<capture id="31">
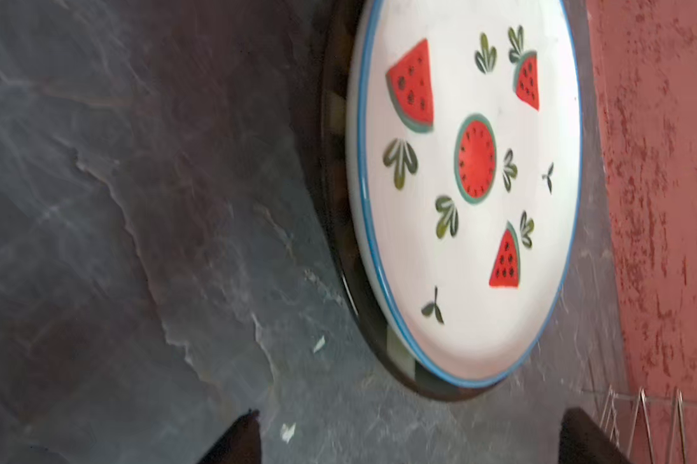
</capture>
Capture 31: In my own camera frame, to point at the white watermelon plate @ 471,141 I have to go up.
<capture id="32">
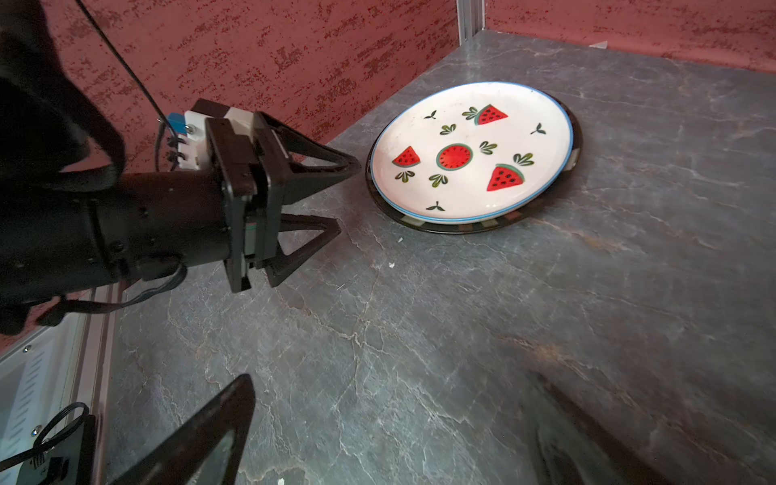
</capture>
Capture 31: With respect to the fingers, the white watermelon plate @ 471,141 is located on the right.
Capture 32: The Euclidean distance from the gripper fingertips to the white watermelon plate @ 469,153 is 26.3 centimeters.
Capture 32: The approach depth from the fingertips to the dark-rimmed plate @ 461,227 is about 15.9 centimeters.
